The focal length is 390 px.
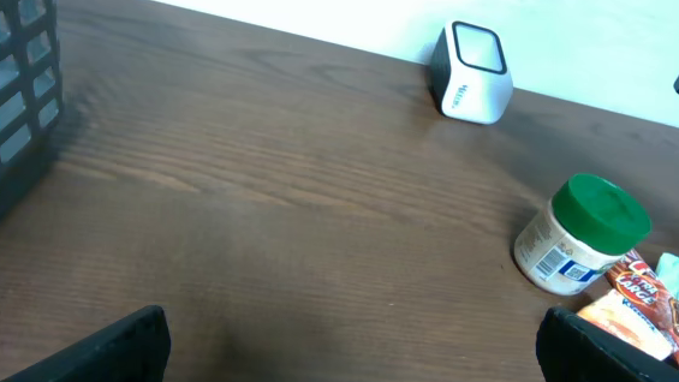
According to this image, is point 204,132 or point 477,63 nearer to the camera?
point 204,132

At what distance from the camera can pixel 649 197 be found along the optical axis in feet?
1.596

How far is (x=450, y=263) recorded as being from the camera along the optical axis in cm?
31.8

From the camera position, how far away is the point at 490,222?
36.9 cm

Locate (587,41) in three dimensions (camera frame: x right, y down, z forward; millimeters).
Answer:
(391, -236, 599)

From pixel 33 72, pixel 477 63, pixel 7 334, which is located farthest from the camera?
pixel 477 63

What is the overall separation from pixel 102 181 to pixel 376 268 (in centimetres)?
21.3

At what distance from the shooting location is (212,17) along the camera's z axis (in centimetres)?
54.5

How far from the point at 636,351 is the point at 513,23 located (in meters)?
0.621

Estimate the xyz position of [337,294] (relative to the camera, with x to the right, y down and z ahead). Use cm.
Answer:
(-0.2, 7.2, 27.1)

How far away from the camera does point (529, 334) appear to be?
11.22 inches

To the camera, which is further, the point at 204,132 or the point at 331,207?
the point at 204,132

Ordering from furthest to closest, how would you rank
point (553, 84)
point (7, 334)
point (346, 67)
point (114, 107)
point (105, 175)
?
1. point (553, 84)
2. point (346, 67)
3. point (114, 107)
4. point (105, 175)
5. point (7, 334)

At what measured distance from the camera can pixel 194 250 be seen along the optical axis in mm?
268

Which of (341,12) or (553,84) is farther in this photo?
(553,84)

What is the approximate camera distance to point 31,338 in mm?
205

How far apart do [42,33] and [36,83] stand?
2.9 centimetres

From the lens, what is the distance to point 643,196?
19.08 inches

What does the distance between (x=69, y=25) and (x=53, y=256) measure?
1.048 feet

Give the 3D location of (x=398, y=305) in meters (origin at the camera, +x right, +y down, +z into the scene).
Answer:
(0.042, 0.082, 0.276)

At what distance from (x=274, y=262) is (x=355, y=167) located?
14.0 centimetres

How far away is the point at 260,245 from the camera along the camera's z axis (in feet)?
0.934
